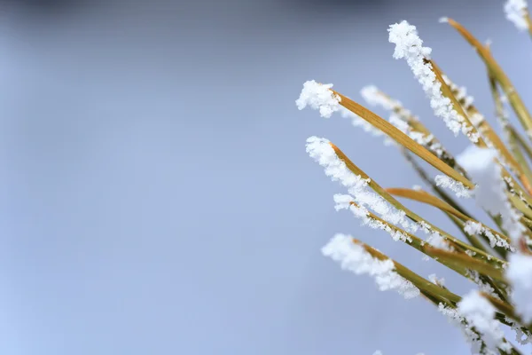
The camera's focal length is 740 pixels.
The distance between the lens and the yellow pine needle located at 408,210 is 12 cm.
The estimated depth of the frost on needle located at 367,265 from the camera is 10 cm.
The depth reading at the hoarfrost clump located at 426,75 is 12 cm.
